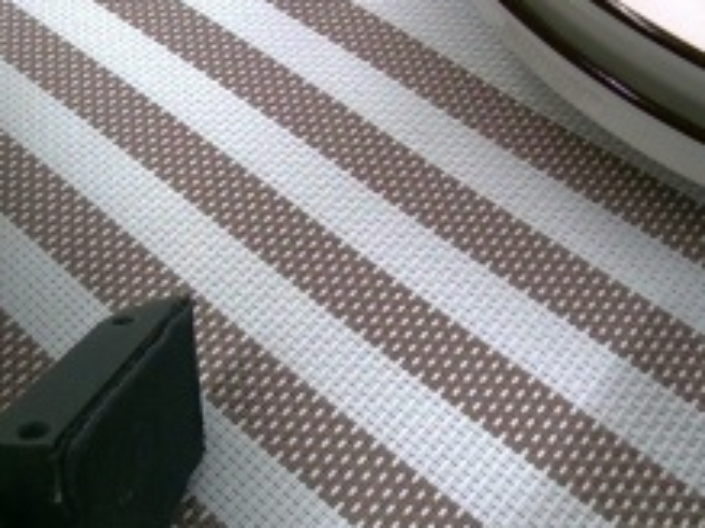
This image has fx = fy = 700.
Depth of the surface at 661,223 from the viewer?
11.6cm
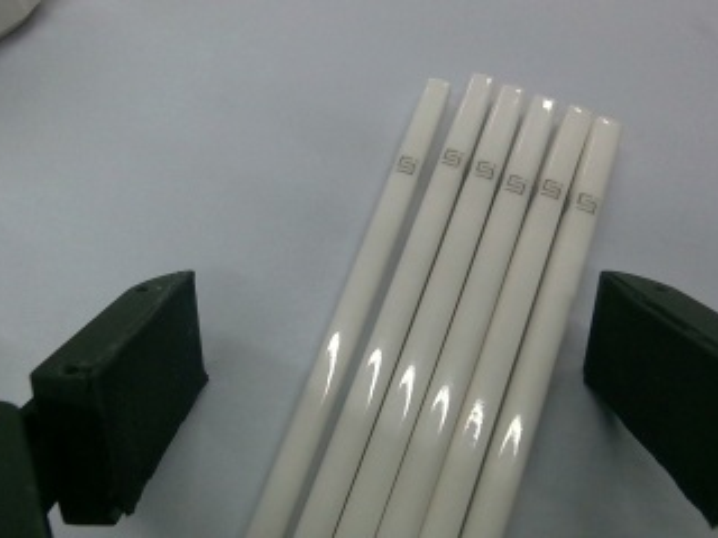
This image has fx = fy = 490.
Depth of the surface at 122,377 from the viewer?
6.4cm
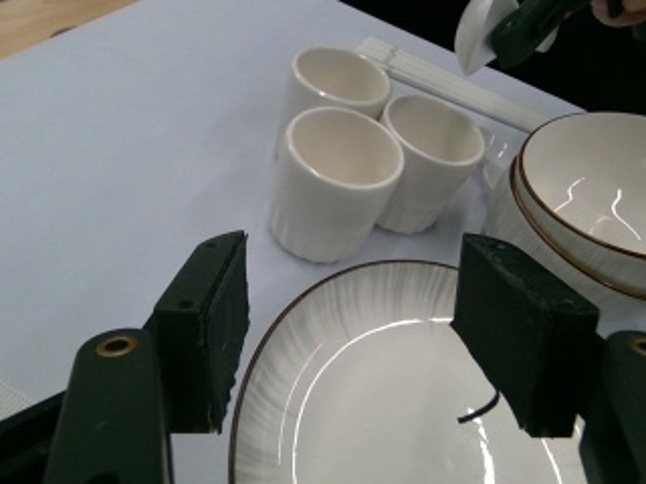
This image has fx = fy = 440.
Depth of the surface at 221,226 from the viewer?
25.6cm
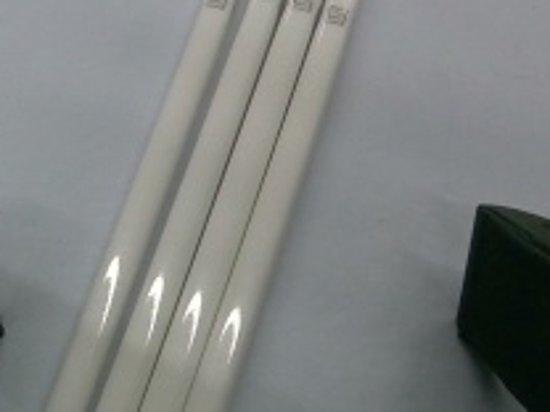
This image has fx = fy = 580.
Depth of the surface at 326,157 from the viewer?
12.0cm
